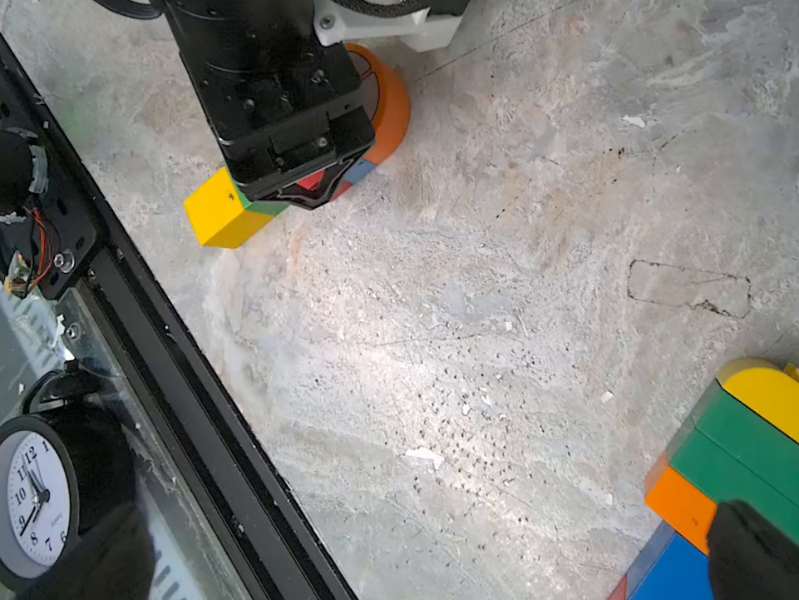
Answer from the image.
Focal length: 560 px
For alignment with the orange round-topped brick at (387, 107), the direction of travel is left.
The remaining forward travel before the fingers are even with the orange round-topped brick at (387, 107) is twenty-five centimetres.
